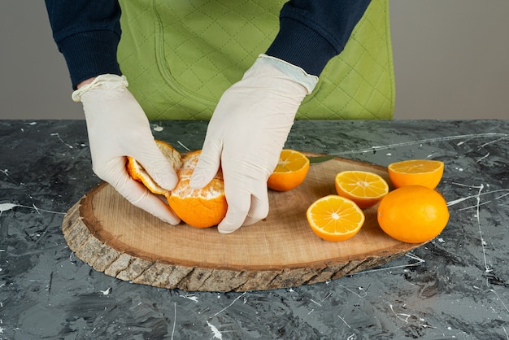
gripper opening for the peeled orange at (183, 193) ... 2.8 inches
the white latex glove at (251, 136) measured width ... 3.3 inches
the wooden serving board actual length ... 14.9 inches
object length the peeled orange at (183, 193) ... 4.9 inches
